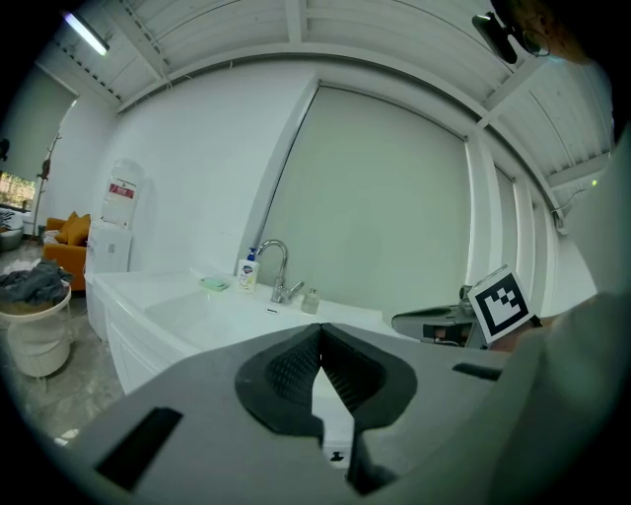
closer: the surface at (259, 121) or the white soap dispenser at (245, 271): white soap dispenser at (245, 271)
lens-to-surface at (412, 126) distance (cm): 93.5
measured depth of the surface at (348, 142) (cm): 90.7
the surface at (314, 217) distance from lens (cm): 86.3
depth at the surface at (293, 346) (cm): 7.2
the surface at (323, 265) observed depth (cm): 84.3
